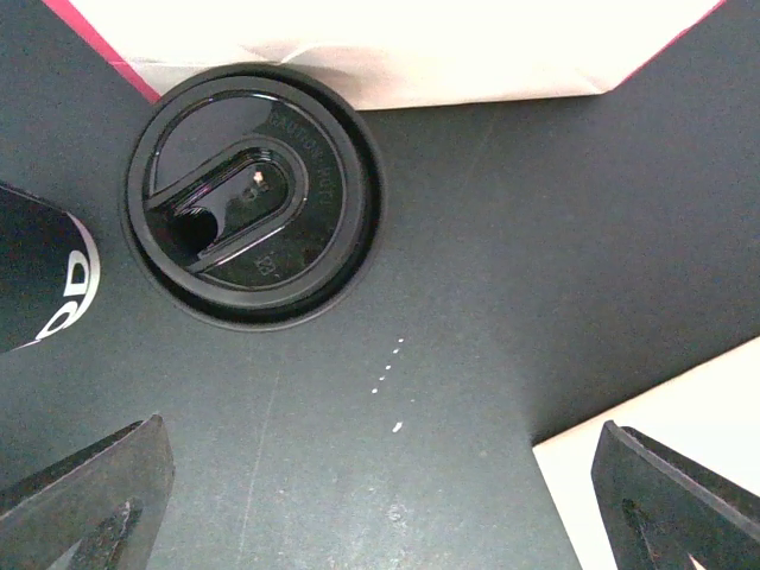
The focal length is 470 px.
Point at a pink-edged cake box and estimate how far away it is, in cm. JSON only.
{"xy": [416, 48], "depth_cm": 16.1}
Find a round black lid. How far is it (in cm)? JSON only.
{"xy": [253, 196], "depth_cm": 14.5}
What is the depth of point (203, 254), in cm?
14.2
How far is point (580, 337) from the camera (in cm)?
22.7
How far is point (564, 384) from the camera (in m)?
0.227
